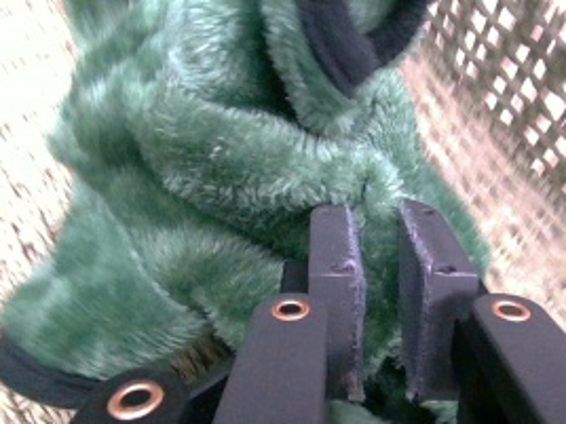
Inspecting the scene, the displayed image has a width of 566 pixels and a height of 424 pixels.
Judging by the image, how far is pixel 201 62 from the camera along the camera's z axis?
0.098 metres

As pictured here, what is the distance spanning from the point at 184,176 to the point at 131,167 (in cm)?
2.7

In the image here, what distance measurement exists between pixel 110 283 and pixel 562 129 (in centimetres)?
16.1

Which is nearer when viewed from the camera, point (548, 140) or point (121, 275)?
point (121, 275)

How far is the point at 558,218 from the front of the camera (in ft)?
0.596

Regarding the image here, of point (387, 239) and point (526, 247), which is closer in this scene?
point (387, 239)

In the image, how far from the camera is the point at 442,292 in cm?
7.5

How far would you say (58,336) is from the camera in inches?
5.11

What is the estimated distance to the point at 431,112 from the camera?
196 mm

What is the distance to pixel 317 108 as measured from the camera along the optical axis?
0.099 metres

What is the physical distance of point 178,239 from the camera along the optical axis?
0.116 meters

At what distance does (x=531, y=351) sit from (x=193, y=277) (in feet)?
0.263

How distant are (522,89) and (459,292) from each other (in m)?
0.128

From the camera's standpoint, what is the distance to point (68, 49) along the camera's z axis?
0.206 metres

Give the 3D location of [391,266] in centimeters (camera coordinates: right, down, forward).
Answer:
(2.6, 1.3, 10.5)

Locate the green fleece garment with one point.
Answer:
(233, 155)

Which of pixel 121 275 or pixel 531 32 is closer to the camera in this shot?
pixel 121 275

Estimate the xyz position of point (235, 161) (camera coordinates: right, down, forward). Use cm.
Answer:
(-1.0, -1.1, 10.1)
